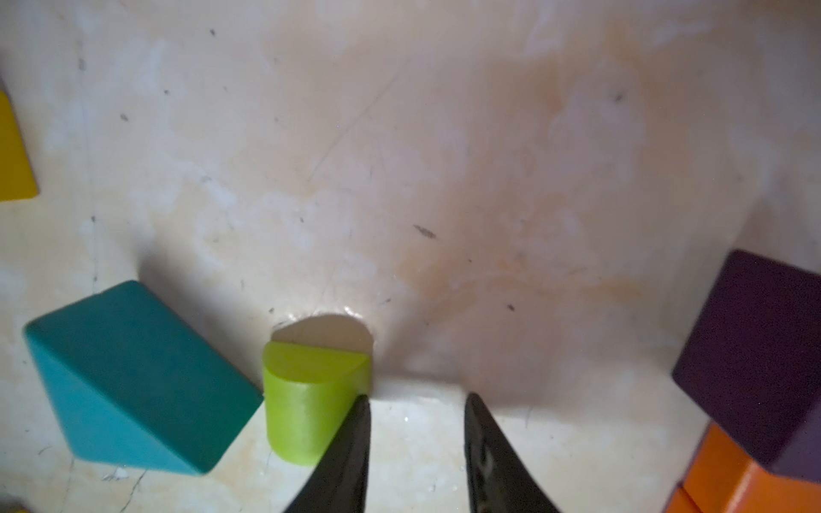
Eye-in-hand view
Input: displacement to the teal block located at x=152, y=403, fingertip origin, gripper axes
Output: 7.6 centimetres to the left; 1.4 centimetres up; 0.6 centimetres back
